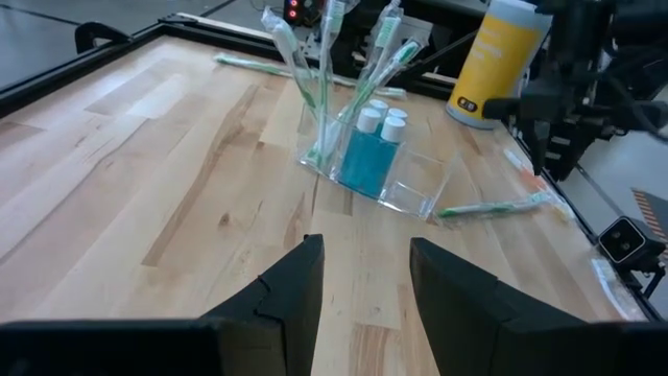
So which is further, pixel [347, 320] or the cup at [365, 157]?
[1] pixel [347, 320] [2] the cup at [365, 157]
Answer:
2
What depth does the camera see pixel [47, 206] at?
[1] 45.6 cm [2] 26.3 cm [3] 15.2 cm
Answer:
2
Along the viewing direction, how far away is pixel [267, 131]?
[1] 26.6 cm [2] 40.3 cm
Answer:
2
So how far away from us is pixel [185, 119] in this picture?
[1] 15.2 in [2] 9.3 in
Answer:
1
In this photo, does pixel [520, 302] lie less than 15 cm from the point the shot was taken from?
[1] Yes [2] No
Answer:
1
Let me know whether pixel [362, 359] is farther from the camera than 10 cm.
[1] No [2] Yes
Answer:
2
